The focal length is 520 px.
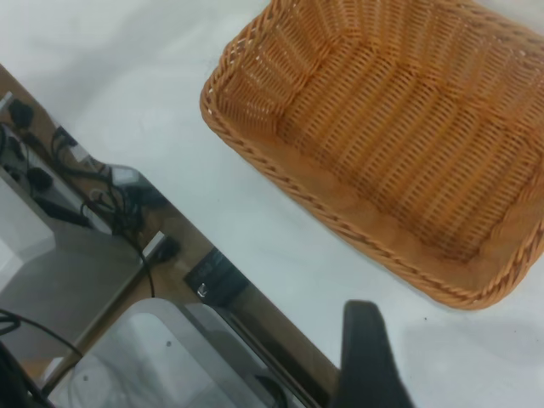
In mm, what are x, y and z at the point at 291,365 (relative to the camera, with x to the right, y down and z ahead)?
(57, 393, 1287)

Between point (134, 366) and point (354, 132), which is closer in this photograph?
point (354, 132)

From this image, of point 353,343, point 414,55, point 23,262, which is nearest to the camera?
point 353,343

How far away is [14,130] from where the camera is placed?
5.575 feet

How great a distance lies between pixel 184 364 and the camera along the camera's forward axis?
2.665 feet

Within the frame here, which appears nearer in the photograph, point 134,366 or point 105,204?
point 134,366

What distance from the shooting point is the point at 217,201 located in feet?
1.71

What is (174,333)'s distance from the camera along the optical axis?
2.734ft

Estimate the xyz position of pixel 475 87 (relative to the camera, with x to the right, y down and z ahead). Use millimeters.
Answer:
(177, -102, 445)

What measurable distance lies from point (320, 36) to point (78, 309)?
1021 mm

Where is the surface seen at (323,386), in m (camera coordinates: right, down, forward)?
(0.134, 0.432, 1.257)

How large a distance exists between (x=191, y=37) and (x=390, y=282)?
334 mm

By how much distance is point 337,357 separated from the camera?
0.46m

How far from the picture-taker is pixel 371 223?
421 mm

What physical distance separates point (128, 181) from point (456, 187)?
1.21 metres

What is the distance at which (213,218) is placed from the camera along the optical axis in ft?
1.70

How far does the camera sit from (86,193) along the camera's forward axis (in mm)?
1583

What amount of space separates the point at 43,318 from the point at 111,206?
461 millimetres

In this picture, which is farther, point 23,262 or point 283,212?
point 23,262

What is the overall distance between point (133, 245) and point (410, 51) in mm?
1201

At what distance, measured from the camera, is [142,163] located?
0.55 metres

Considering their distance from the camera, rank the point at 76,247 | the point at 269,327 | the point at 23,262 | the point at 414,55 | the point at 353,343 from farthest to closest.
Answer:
1. the point at 269,327
2. the point at 76,247
3. the point at 23,262
4. the point at 414,55
5. the point at 353,343

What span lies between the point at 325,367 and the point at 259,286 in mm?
847
